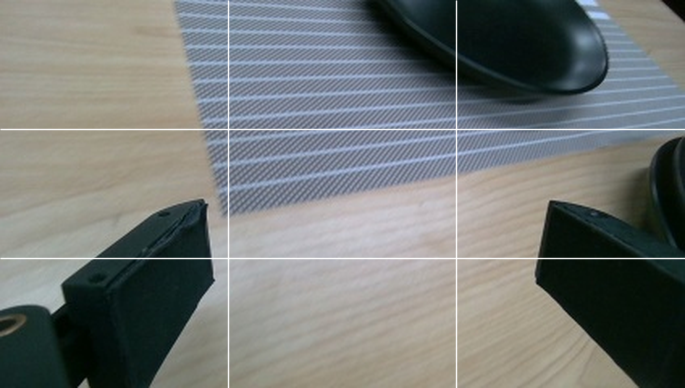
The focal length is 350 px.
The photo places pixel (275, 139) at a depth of 17.4cm.
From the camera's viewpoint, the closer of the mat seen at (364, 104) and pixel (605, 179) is the mat seen at (364, 104).
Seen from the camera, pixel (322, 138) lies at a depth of 18.4cm.
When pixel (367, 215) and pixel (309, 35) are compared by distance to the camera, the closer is pixel (367, 215).
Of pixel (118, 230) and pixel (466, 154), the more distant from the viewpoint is pixel (466, 154).
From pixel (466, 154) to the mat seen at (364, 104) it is 6.8cm.
